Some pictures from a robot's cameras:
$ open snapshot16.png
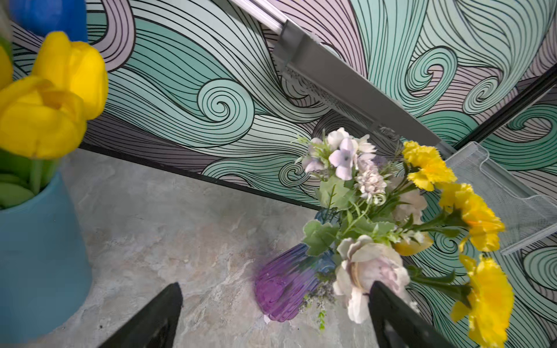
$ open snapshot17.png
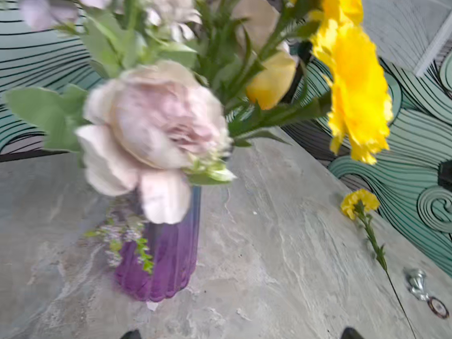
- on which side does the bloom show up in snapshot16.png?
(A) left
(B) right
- B
